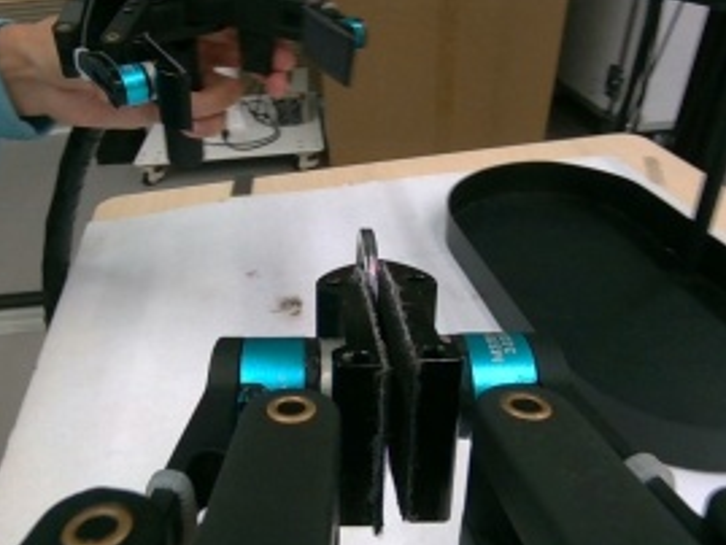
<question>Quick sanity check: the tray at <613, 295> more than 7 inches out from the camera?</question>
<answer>yes</answer>
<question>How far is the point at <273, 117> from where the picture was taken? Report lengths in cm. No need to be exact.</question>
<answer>250 centimeters</answer>
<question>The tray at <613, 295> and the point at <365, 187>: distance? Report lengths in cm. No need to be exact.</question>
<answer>24 centimeters</answer>
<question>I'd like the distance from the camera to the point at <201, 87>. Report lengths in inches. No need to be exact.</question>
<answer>12 inches</answer>
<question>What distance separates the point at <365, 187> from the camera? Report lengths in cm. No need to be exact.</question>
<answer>55 centimeters</answer>
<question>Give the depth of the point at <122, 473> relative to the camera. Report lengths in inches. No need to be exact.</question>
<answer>11 inches</answer>
